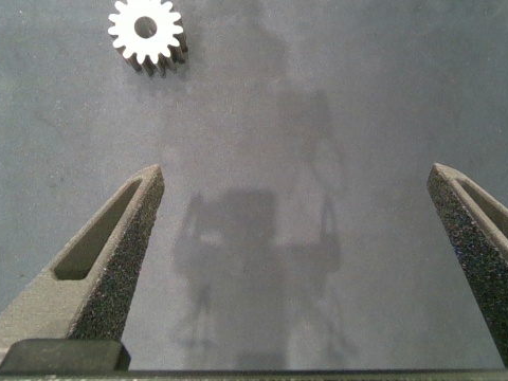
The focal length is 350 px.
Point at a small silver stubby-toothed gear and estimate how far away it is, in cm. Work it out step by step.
Pixel: (147, 31)
Edges: (114, 38), (184, 38)
Size in the image = 184 - 114 = 70 px
Real size ≈ 4.7 cm
Distance = focal length · real size / size in the image = 350 · 4.7 / 70 = 23.5 cm
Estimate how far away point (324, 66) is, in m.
0.280
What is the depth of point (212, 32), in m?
0.270
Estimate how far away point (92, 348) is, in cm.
6.2
